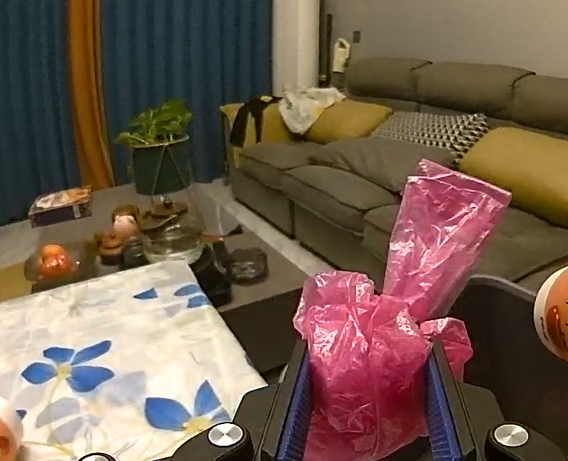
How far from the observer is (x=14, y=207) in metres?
2.820

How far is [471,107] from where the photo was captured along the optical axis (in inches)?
76.70

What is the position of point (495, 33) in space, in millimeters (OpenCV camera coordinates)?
(1045, -1041, 1941)

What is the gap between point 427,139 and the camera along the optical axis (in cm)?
186.4

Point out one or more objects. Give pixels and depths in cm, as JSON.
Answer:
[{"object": "crumpled pink plastic bag", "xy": [374, 363], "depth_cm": 10.7}, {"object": "desk", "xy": [83, 363], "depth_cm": 39.7}]

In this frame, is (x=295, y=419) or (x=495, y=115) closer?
(x=295, y=419)

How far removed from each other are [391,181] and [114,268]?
41.45 inches

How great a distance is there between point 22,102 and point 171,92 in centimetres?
113.9

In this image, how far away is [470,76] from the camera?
1943mm

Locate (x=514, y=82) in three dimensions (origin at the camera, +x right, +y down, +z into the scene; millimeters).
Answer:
(1011, -687, 1723)

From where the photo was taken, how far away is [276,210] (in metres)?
2.298

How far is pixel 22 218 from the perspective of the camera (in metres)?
2.866

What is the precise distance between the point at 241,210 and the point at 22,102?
1.786m

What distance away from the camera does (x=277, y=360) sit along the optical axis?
104.8 centimetres

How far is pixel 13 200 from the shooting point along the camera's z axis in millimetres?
2806

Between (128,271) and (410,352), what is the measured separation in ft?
1.751

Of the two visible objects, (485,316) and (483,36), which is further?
(483,36)
